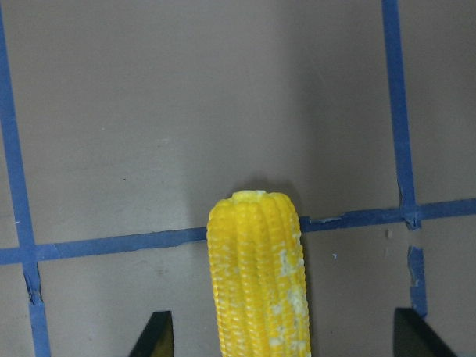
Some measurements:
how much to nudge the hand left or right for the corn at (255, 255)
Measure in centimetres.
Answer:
1.1 cm to the left.
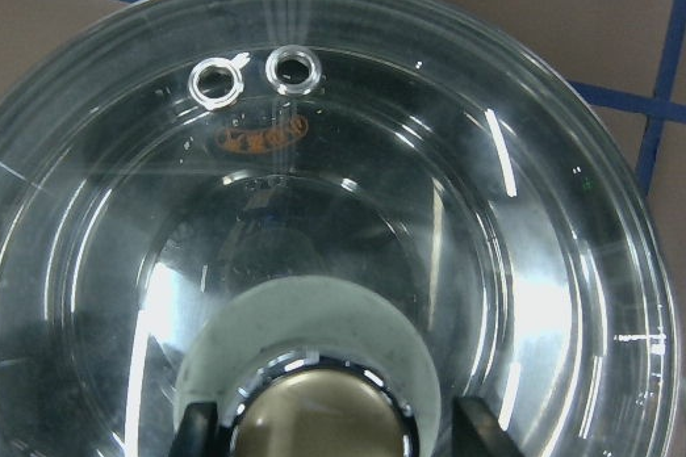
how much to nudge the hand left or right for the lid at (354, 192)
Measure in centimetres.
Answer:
1.0 cm to the right.
